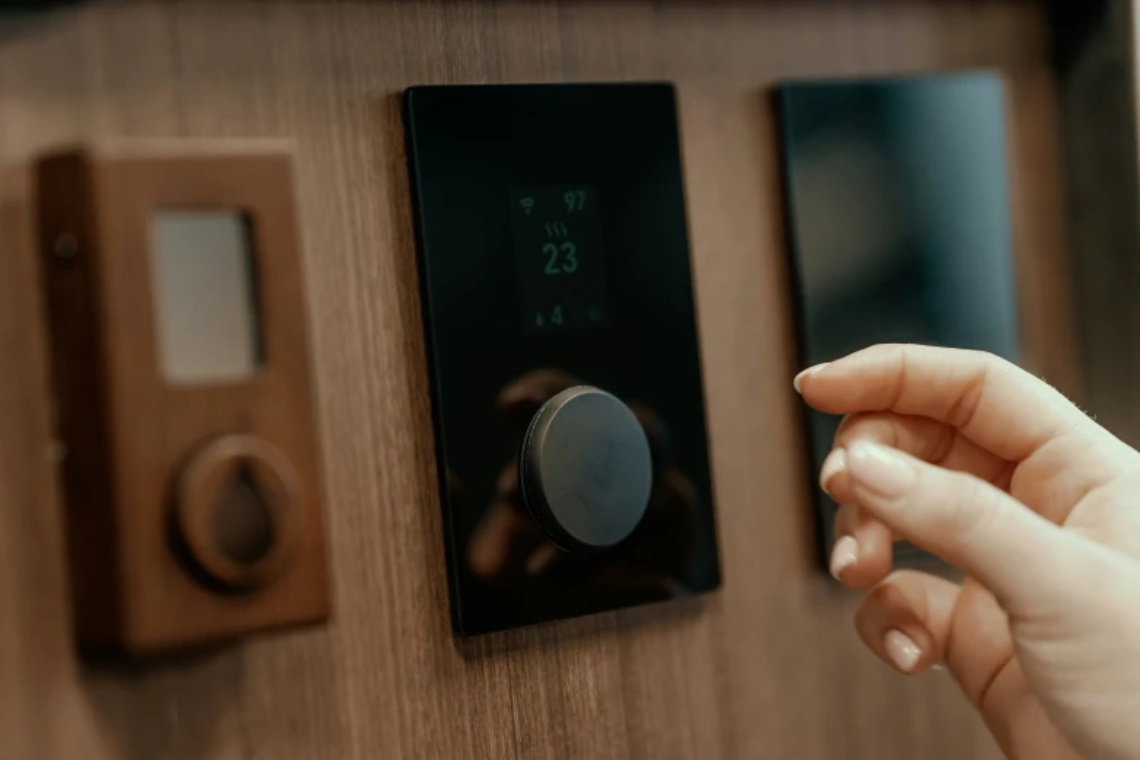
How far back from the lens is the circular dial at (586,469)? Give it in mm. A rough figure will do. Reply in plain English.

467 millimetres, roughly.

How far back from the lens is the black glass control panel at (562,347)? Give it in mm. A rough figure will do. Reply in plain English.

480 millimetres, roughly.

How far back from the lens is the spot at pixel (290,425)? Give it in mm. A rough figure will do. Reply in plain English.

409 millimetres, roughly.

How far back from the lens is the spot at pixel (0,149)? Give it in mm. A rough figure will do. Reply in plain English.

411 millimetres, roughly.

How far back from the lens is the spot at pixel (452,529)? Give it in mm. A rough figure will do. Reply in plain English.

461 millimetres, roughly.

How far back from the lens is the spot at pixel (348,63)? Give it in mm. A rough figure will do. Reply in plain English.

455 millimetres, roughly.

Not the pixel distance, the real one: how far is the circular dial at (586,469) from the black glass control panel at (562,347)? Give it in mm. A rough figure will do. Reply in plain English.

Somewhere around 34 millimetres.

